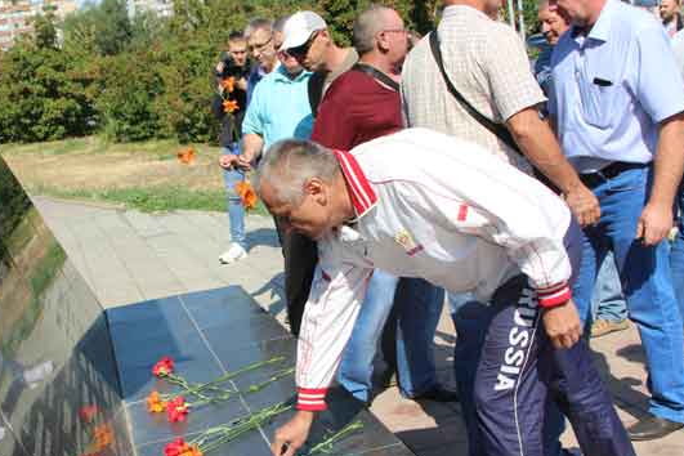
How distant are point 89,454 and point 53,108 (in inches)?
949

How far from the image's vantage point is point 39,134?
2574cm

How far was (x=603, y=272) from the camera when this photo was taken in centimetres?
539

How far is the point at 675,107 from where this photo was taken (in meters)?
3.48

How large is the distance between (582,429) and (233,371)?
4.98 ft

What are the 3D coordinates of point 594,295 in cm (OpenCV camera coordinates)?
(131, 35, 488)

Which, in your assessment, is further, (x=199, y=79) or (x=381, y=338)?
(x=199, y=79)

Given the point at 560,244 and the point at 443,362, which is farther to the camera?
the point at 443,362

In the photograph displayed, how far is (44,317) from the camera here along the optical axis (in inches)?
133

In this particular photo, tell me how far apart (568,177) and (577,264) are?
50 cm

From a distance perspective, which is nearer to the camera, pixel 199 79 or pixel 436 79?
pixel 436 79

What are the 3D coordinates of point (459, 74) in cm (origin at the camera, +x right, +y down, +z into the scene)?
(41, -54, 330)

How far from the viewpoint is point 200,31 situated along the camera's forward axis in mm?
20489

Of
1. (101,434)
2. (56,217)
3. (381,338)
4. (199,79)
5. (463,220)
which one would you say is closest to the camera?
(463,220)

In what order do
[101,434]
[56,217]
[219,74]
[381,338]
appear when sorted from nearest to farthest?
1. [101,434]
2. [381,338]
3. [219,74]
4. [56,217]

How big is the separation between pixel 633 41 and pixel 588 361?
4.41ft

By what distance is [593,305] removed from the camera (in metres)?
4.76

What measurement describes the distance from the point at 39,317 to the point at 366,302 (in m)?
1.52

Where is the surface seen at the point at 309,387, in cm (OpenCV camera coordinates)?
(-10, 48, 276)

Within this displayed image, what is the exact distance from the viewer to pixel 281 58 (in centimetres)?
515

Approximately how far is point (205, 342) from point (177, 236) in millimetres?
5728

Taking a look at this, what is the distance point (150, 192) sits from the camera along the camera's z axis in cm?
1348

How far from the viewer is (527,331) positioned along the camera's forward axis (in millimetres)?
2665
